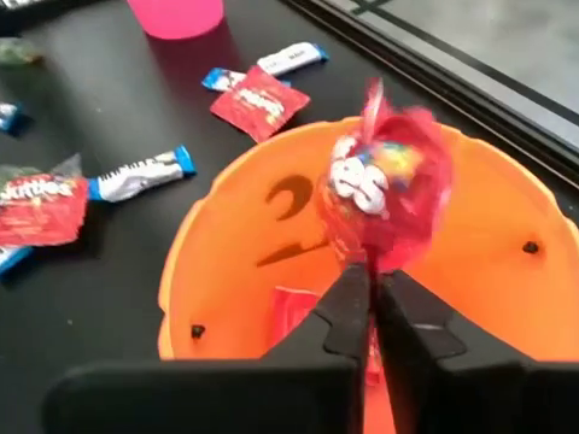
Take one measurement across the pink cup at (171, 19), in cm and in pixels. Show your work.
True span ≈ 10.4 cm
Edges: (138, 19), (221, 19)
Apparent span = 221 - 138 = 83 px
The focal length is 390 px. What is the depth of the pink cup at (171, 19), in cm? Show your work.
Distance from the camera = focal length · true span / apparent span = 390 · 10.4 / 83 = 48.9 cm
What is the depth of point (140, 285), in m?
0.306
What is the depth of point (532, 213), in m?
0.189
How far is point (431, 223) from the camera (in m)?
0.108
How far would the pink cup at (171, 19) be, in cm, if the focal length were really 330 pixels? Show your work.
Distance from the camera = focal length · true span / apparent span = 330 · 10.4 / 83 = 41.3 cm
